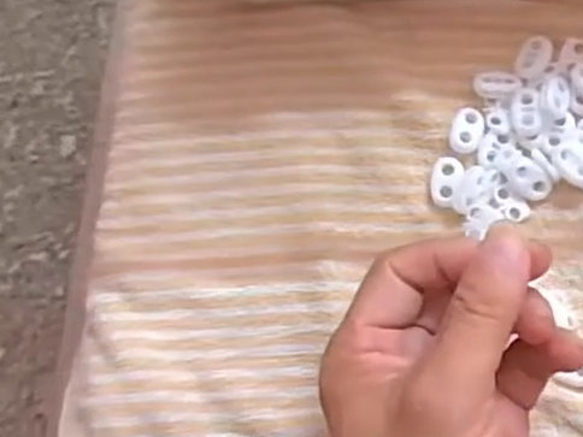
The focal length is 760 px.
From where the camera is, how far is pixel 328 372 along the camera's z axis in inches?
10.63

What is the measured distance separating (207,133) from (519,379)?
7.13 inches

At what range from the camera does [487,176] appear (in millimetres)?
325

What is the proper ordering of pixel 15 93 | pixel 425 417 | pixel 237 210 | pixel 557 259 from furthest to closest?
pixel 15 93
pixel 237 210
pixel 557 259
pixel 425 417

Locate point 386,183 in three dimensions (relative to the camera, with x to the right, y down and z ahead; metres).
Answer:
(0.043, -0.016, 0.344)

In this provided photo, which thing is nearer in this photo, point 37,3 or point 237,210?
point 237,210

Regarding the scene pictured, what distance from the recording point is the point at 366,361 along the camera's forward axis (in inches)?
10.31

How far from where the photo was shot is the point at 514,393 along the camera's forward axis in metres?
0.281

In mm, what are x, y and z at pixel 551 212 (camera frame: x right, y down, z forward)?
(116, -2, 325)

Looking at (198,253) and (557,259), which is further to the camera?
(198,253)

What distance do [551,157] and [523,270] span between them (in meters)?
0.093

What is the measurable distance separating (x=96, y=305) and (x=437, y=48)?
0.188 meters

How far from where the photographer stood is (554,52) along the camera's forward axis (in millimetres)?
331

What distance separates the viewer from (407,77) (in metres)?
0.345

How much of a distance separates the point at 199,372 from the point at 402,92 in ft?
0.494

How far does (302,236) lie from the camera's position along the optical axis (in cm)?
34.8

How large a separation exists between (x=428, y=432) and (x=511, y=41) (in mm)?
187

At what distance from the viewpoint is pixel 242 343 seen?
1.140 ft

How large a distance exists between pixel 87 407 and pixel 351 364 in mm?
139

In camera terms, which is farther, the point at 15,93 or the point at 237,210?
the point at 15,93

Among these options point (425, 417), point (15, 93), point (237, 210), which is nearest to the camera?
point (425, 417)

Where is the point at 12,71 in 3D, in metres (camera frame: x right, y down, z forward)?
(-0.329, -0.184, 1.010)

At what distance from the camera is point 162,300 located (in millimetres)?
361
